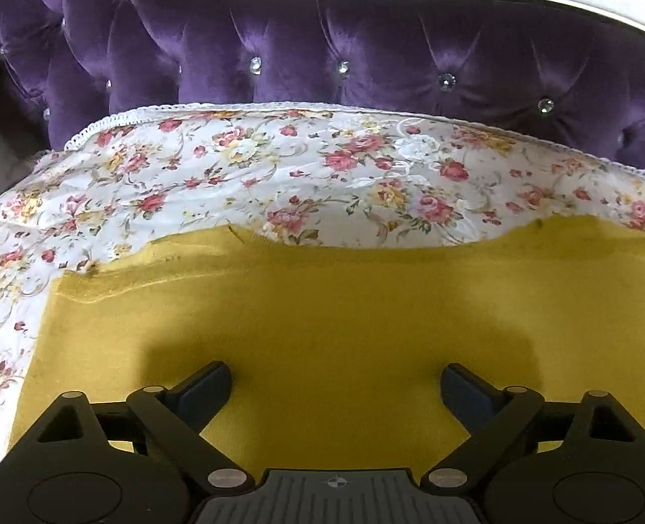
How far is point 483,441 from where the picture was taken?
0.071m

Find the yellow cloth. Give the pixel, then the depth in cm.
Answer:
(366,309), 17.6 cm

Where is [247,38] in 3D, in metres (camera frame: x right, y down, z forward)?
(-0.081, -0.237, 0.339)

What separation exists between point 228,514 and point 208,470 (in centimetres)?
1.4

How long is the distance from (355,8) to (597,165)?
10.62 inches

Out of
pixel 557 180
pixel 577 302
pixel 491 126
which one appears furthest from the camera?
pixel 491 126

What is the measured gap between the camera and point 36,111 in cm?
37.5

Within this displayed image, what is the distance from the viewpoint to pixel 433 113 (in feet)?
1.075

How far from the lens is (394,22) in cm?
29.3

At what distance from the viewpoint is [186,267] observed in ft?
0.657

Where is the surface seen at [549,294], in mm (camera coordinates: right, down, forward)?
(126, 16, 179)

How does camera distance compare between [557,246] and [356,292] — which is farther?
[557,246]

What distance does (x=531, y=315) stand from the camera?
0.170 metres

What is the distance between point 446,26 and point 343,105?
13.0 cm

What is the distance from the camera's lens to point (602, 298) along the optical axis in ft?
0.578

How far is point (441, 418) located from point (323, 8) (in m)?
0.361

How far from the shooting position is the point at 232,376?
0.506 ft

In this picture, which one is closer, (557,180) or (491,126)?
(557,180)
